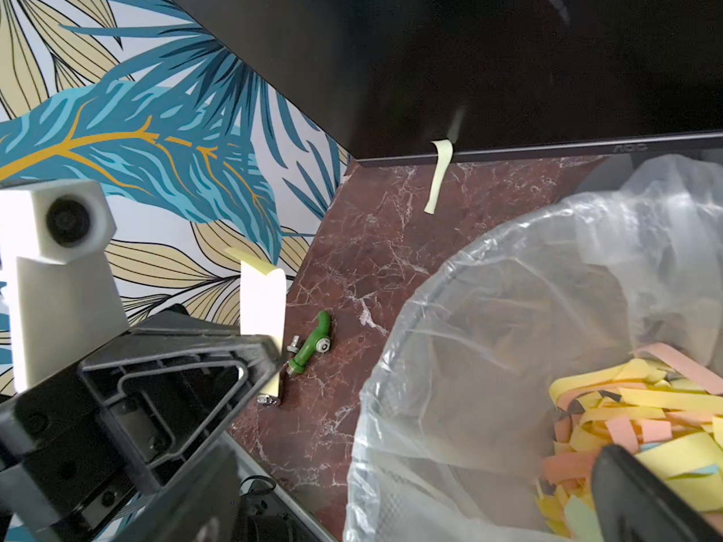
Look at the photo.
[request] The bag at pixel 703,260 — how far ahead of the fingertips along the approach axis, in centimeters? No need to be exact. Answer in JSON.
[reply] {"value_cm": 9}
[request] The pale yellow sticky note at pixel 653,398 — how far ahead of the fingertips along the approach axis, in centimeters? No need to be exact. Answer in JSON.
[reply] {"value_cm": 17}
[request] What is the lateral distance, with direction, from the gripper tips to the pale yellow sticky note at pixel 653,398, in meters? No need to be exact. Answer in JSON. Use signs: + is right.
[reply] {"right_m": 0.19}
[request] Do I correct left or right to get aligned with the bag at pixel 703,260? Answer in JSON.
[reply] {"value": "right"}
